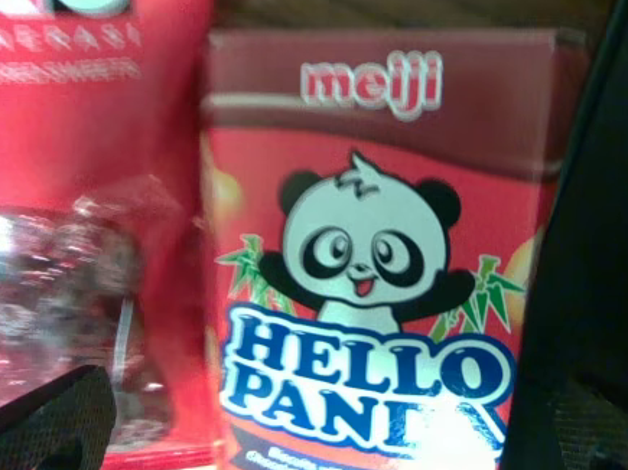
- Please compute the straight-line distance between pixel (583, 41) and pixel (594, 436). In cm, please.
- 9.8 cm
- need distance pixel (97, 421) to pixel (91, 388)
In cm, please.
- 0.8 cm
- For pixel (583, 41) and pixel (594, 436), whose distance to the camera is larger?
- pixel (583, 41)
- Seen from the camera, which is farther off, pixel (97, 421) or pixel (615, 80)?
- pixel (615, 80)
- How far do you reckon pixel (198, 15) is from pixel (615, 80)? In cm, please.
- 10.4 cm
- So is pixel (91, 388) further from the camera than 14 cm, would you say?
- no
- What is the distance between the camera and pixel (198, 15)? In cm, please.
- 10.6 cm
